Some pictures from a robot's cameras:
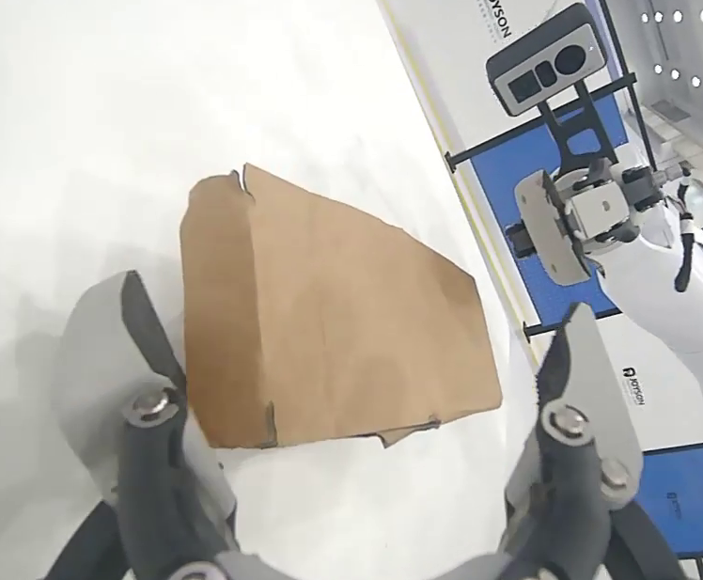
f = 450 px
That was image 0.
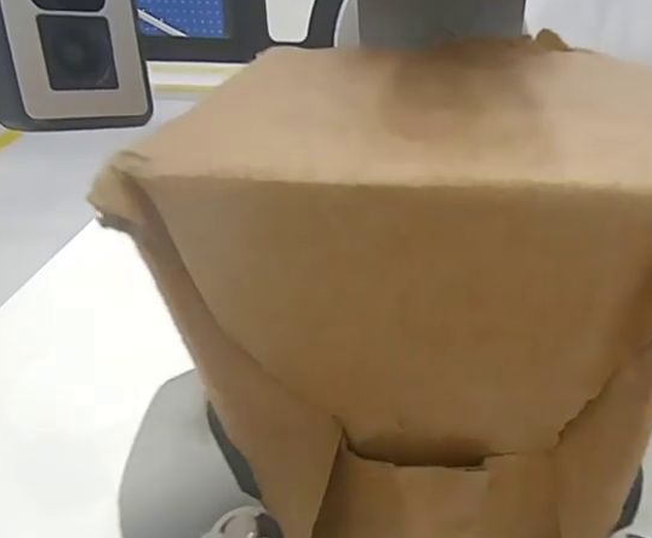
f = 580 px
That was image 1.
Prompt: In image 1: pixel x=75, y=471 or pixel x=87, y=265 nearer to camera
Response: pixel x=75, y=471

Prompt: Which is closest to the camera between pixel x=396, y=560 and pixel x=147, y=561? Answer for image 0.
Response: pixel x=147, y=561

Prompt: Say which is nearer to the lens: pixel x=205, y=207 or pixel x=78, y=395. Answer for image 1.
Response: pixel x=205, y=207

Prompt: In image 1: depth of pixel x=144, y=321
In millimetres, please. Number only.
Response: 444

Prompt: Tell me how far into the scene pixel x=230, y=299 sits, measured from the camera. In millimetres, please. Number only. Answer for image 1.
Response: 77

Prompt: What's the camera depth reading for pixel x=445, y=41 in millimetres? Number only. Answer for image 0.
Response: 2626

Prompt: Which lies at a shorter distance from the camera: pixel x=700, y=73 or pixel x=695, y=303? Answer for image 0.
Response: pixel x=695, y=303

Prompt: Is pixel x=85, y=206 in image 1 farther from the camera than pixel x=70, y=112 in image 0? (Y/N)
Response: Y.

